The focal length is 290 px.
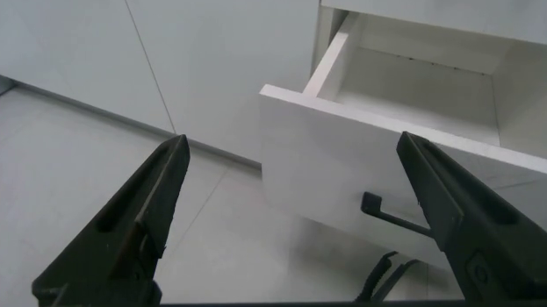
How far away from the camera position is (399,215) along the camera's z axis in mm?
328

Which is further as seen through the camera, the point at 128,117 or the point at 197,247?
the point at 128,117

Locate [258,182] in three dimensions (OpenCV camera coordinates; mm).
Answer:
(-44, 85, 838)

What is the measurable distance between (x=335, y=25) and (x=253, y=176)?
0.50 metres

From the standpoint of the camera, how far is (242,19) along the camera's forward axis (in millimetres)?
479

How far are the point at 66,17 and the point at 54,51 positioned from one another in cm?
16.2

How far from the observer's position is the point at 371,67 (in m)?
0.59

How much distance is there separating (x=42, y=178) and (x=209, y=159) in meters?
0.49

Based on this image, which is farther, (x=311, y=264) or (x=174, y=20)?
(x=311, y=264)

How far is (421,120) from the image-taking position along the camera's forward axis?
49.3 centimetres

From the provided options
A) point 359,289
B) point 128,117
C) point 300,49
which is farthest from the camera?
point 128,117

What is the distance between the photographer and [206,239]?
2.380 ft

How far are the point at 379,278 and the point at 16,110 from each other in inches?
50.25

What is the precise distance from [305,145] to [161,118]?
60.2cm

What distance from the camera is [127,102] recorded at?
2.615 feet

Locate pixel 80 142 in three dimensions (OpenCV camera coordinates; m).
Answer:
(-0.623, -0.035, 0.933)

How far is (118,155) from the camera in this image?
0.90 meters

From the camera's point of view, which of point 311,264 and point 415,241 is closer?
point 415,241

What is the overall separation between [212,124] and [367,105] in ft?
1.24

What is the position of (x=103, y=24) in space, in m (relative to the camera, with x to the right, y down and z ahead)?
(-0.361, -0.273, 0.615)

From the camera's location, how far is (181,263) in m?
0.69

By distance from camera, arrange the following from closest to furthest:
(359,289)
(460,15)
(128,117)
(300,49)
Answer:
(460,15) < (300,49) < (359,289) < (128,117)

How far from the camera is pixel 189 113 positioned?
0.73m
